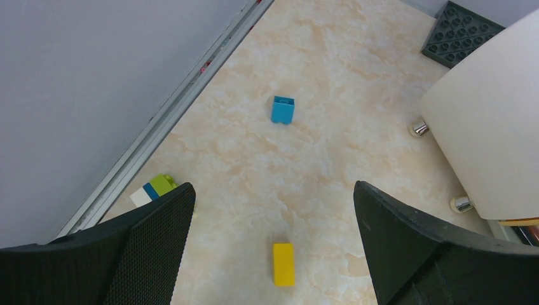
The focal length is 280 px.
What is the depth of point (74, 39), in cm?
26.4
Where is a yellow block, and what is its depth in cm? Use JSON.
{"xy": [283, 250], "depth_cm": 34.4}
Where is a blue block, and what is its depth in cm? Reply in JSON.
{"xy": [283, 103], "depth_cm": 39.8}
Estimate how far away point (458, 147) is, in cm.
32.3
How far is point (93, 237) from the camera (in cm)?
7.5
